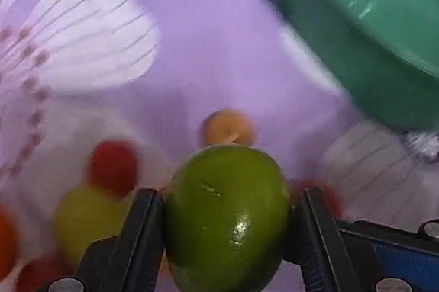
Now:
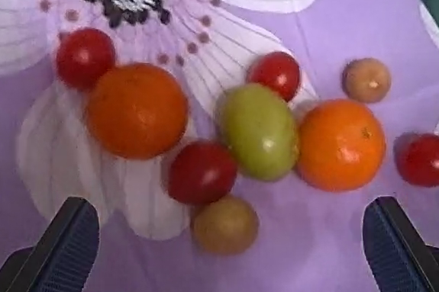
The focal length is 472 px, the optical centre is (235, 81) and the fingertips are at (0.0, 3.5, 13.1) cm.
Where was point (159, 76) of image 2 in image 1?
out of view
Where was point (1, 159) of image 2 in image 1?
out of view
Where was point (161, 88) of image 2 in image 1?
out of view
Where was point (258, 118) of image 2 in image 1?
[84, 225]
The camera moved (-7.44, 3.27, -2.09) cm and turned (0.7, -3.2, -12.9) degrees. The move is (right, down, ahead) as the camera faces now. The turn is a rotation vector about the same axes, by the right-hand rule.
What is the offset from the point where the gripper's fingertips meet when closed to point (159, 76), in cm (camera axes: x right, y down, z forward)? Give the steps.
In image 1: out of view, so can't triangulate
Depth by eye ~ 19.3 cm
Right of the camera = (x - centre x) * depth / focal length = (159 - 235) * 19.3 / 472 = -3.1 cm
Down from the camera = (y - centre y) * depth / focal length = (76 - 81) * 19.3 / 472 = -0.2 cm
Offset = (right, down, depth) - fingertips = (-3.1, -0.2, 19.3) - (0.0, 3.5, 13.1) = (-3.1, -3.7, 6.2) cm
Would closing now pinch that exact spot? no
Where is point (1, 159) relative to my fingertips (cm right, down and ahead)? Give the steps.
In image 1: out of view, so can't triangulate
Depth by eye ~ 15.6 cm
Right of the camera ~ -8.6 cm
Down from the camera ~ 2.9 cm
Offset = (right, down, depth) - fingertips = (-8.6, 2.9, 15.6) - (0.0, 3.5, 13.1) = (-8.6, -0.6, 2.5) cm
Would closing now pinch that exact spot? no
